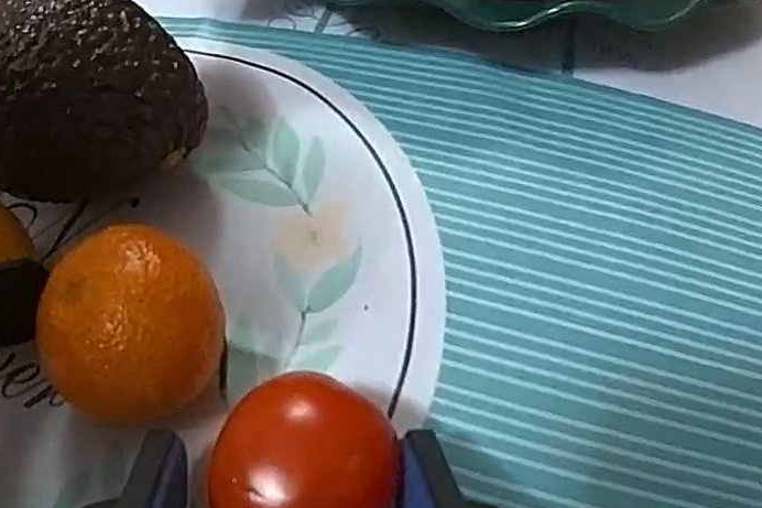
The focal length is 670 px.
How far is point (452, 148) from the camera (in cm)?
17.2
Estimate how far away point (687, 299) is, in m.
0.137
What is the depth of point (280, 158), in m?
0.180
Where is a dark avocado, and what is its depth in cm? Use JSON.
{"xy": [66, 87], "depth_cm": 14.5}
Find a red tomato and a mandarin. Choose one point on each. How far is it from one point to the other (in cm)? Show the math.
Red tomato: pixel (304, 474), depth: about 10.6 cm
Mandarin: pixel (131, 325), depth: about 12.0 cm
Offset in the image plane: about 3.9 cm
Depth offset = 12.0 - 10.6 = 1.4 cm
Total distance = sqrt(offset in the image plane^2 + depth offset^2) = sqrt(3.9^2 + 1.4^2) = 4.1 cm
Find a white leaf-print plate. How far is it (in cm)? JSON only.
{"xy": [329, 219], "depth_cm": 16.5}
